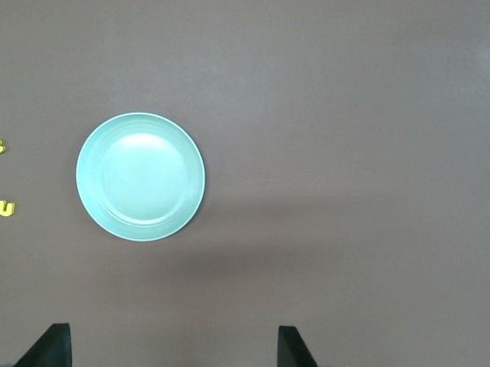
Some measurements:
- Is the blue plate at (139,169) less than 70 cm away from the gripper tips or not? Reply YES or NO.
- YES
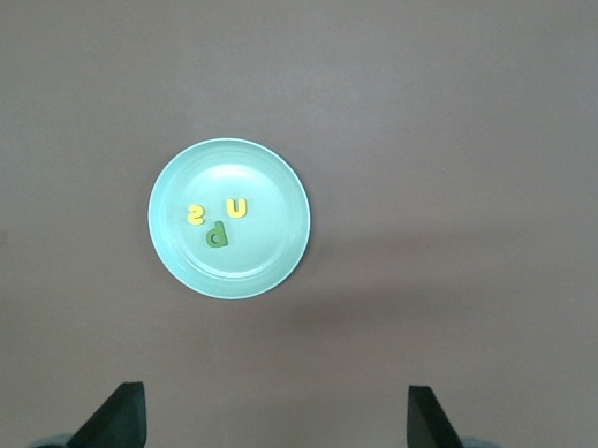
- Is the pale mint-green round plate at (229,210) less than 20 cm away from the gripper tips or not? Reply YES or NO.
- NO
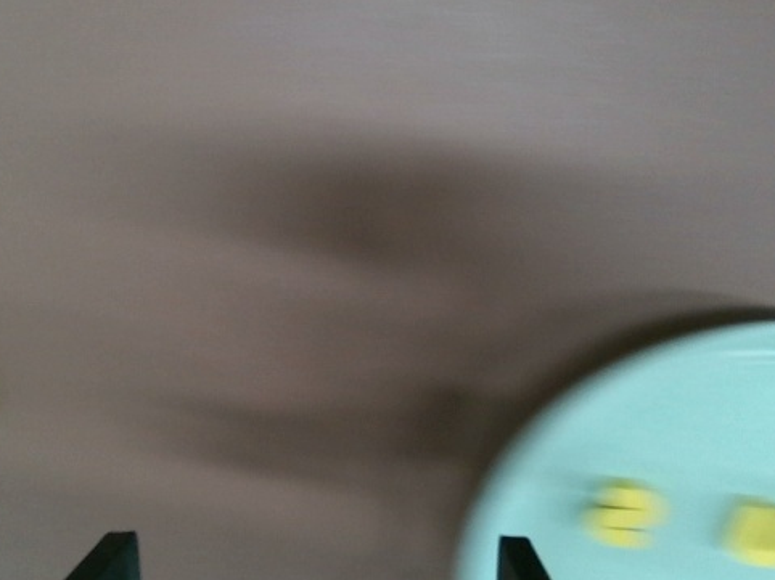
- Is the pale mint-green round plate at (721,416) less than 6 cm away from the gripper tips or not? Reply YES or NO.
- NO
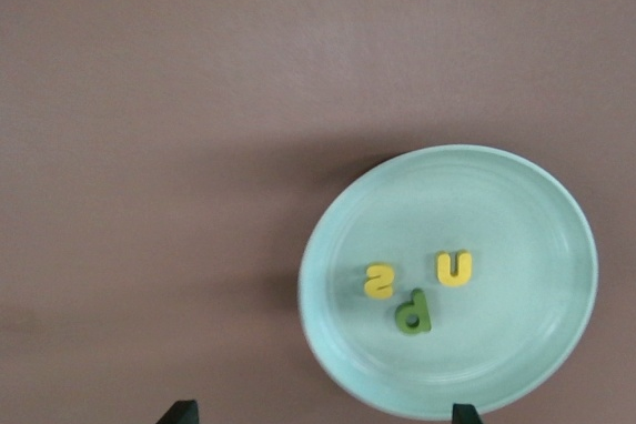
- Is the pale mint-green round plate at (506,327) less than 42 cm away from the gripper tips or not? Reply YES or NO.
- YES
